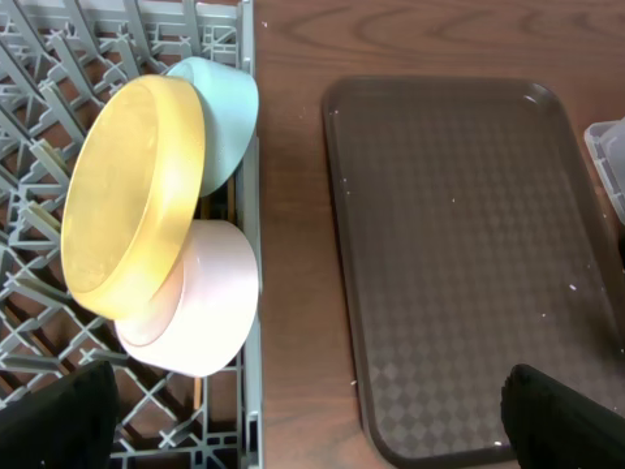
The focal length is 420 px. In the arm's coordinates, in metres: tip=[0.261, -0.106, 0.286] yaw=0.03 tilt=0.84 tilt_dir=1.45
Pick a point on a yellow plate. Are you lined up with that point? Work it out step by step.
Yellow plate: pixel (136, 177)
Where the gripper would land if lowered straight down: (260, 394)
Error right in the picture ≈ -0.086 m
Error up in the picture ≈ 0.124 m
Picture right, in the arm's axes = (cos(yaw), sin(yaw)) = (cos(0.03), sin(0.03)) = (1.000, 0.030)
Picture up, in the arm's axes = (-sin(yaw), cos(yaw)) = (-0.030, 1.000)
Move = error right × picture right + error up × picture up = -0.086 × (1.000, 0.030) + 0.124 × (-0.030, 1.000) = (-0.090, 0.121) m
Target = tip + move = (0.261, -0.106) + (-0.090, 0.121) = (0.171, 0.015) m
Distance to move = √((-0.090)² + 0.121²) = 0.151 m
Lined up (within 0.02 m)? 0.151 ≥ 0.02, so no
